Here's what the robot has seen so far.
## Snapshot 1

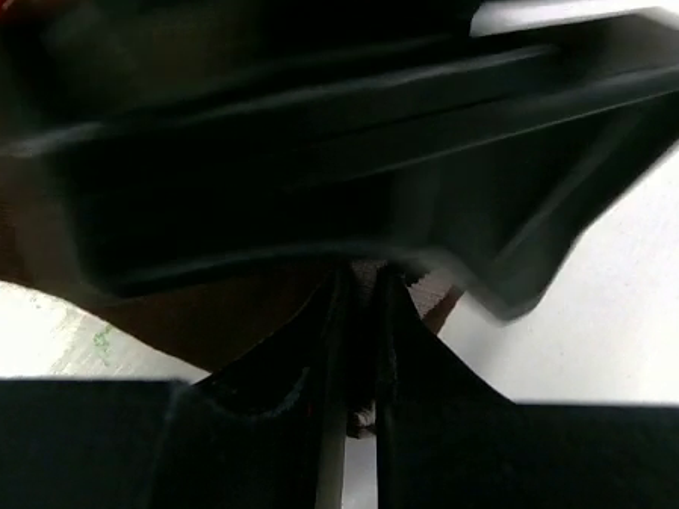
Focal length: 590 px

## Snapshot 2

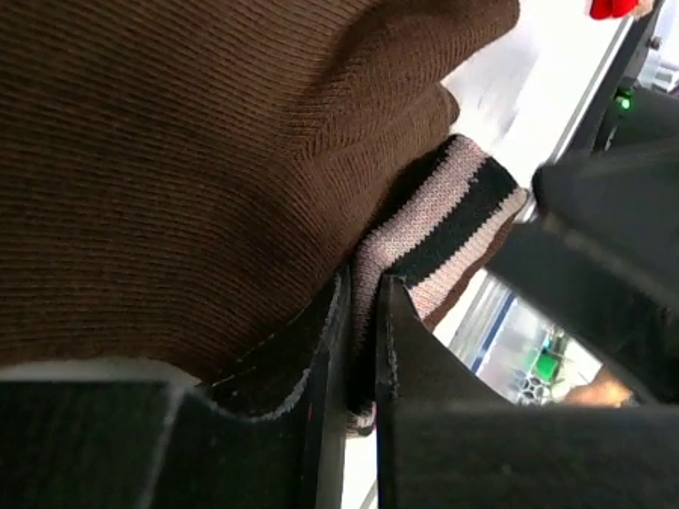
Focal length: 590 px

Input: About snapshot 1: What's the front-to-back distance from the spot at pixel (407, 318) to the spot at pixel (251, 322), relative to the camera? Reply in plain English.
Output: Behind the spot at pixel (407, 318), at a greater camera distance, sits the spot at pixel (251, 322), by 4.5 cm.
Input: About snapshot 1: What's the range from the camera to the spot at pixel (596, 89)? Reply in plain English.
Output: Measured from the camera, the spot at pixel (596, 89) is 6.8 cm away.
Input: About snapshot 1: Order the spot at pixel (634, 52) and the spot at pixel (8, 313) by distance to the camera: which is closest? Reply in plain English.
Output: In the comparison between the spot at pixel (634, 52) and the spot at pixel (8, 313), the closer to the camera is the spot at pixel (634, 52).
